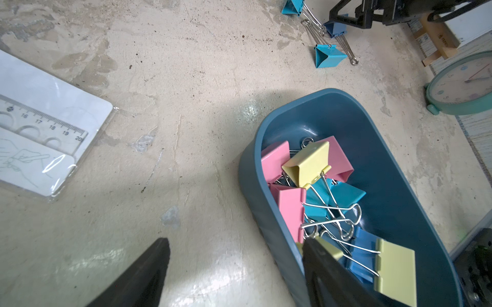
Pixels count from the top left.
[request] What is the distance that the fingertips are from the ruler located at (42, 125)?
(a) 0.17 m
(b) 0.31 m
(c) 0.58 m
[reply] a
